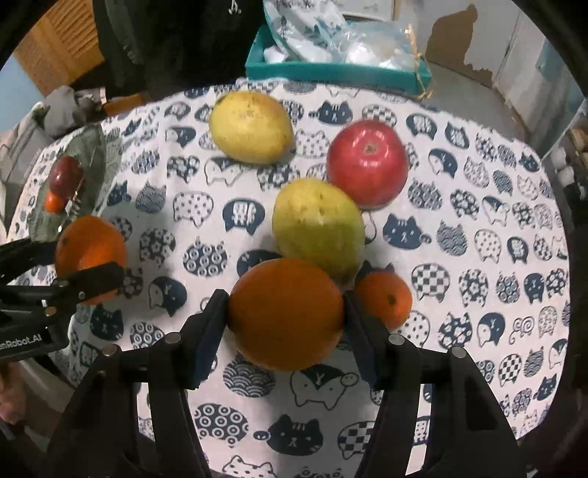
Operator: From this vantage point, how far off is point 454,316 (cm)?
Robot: 14.9cm
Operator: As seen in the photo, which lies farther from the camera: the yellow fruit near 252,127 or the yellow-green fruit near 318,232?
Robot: the yellow fruit
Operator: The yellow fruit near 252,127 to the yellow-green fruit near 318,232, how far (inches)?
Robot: 4.1in
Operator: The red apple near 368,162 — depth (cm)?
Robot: 15.1cm
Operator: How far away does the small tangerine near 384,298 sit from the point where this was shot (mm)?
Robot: 131mm
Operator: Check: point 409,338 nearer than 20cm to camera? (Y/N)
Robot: Y
